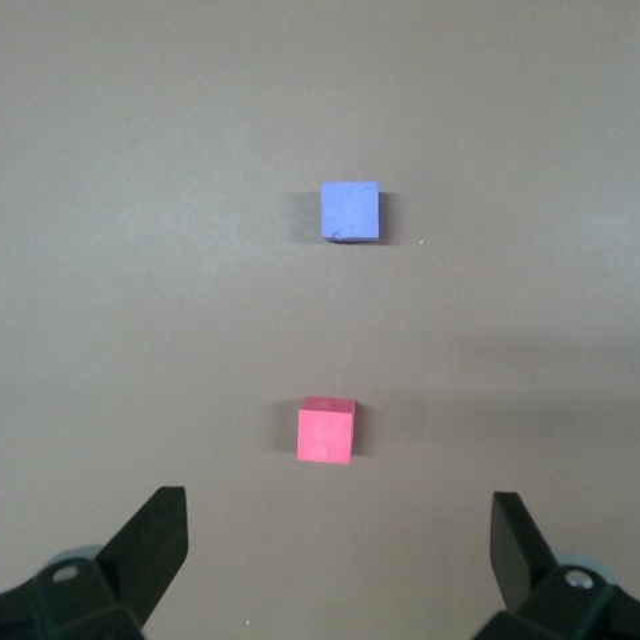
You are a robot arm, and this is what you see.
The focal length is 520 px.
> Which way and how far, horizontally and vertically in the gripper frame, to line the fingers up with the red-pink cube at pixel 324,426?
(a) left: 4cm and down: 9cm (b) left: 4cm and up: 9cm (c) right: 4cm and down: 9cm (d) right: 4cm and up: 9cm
(a) left: 4cm and down: 9cm
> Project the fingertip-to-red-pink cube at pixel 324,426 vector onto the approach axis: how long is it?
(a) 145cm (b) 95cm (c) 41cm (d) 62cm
(c) 41cm
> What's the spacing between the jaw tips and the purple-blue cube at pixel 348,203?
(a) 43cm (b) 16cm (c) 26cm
(a) 43cm
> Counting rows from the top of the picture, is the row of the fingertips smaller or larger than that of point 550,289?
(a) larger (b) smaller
(a) larger
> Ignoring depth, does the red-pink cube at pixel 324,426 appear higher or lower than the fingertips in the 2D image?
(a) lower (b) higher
(b) higher
